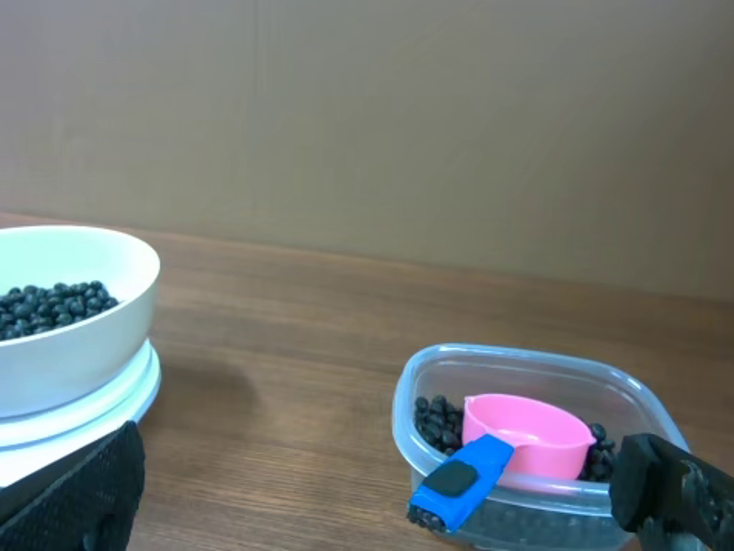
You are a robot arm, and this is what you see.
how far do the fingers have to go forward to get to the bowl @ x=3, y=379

13.9 centimeters

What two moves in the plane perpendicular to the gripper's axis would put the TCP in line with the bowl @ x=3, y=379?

20.1 centimeters to the left and 8.7 centimeters down

